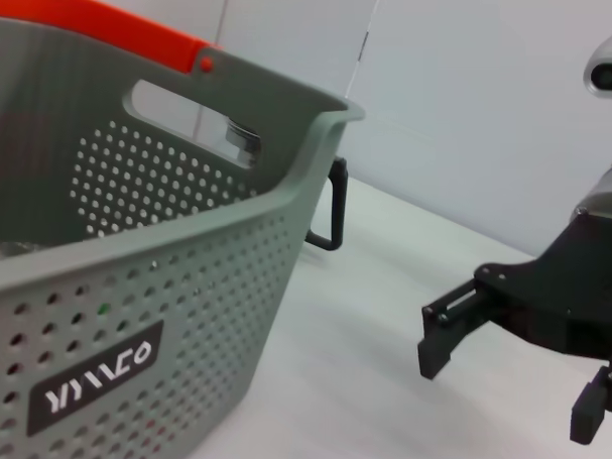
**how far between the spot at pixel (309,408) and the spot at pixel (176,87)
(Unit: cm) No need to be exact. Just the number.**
22

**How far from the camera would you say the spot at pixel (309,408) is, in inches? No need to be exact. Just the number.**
15

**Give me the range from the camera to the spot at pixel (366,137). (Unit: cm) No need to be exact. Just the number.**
93

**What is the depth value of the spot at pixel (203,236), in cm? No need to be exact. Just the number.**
22

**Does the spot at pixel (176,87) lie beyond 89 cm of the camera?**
no

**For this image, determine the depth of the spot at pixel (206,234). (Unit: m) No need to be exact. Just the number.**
0.22

